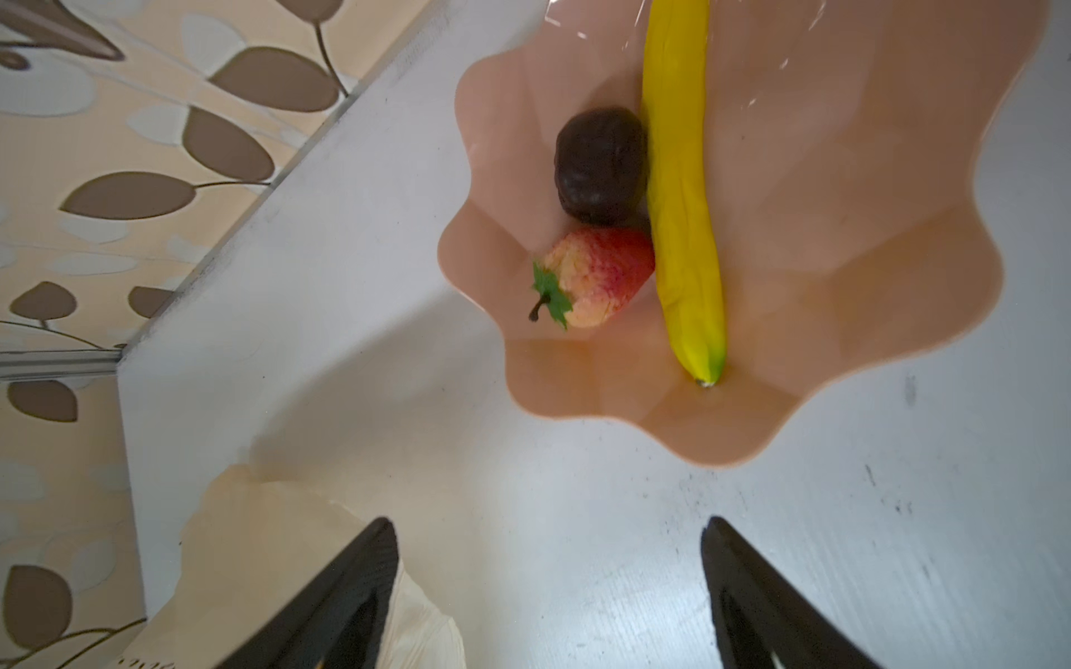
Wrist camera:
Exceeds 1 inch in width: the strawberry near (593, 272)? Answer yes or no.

Yes.

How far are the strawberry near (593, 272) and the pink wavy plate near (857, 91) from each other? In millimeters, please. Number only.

139

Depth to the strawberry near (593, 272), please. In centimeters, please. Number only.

19.4

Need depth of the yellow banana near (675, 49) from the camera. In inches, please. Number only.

7.3

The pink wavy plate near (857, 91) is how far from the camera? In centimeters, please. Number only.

16.8

